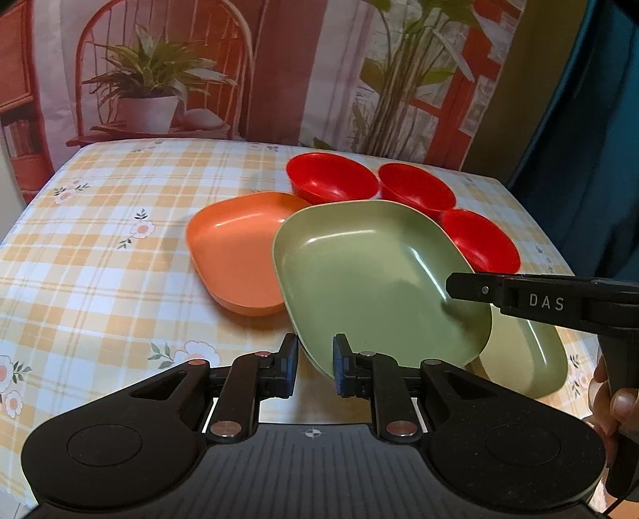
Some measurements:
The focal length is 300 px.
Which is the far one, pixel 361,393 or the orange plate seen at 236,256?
the orange plate seen at 236,256
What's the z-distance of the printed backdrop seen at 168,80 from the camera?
about 45.4 centimetres
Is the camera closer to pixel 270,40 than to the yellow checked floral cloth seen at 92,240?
no
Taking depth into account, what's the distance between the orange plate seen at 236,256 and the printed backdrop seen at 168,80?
about 44.6 centimetres
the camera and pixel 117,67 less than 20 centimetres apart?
no
